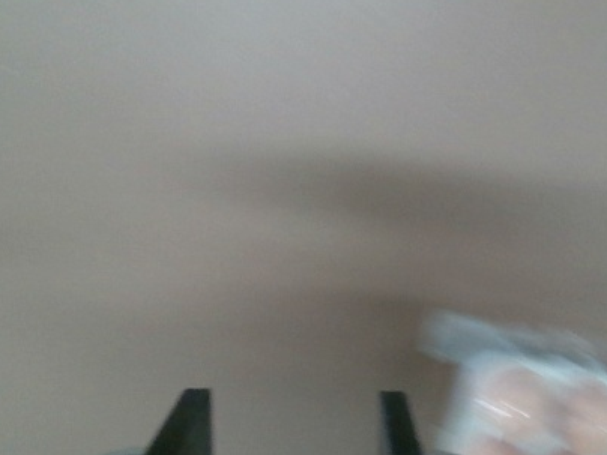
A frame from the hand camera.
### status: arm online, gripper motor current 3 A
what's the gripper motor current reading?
the gripper motor current is 3 A.

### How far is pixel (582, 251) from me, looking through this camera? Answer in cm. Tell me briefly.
Close to 36.1 centimeters.

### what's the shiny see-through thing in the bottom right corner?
looks like a clear plastic packet with pinkish-brown things in it

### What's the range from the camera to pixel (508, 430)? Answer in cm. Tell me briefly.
Roughly 35.5 centimeters.

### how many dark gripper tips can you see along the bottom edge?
there are two dark gripper tips.

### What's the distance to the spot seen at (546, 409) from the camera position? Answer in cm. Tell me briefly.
34.7 centimeters or so.

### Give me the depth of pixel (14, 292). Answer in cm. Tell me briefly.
I'd say 39.2 centimeters.

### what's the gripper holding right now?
nothing that i can see

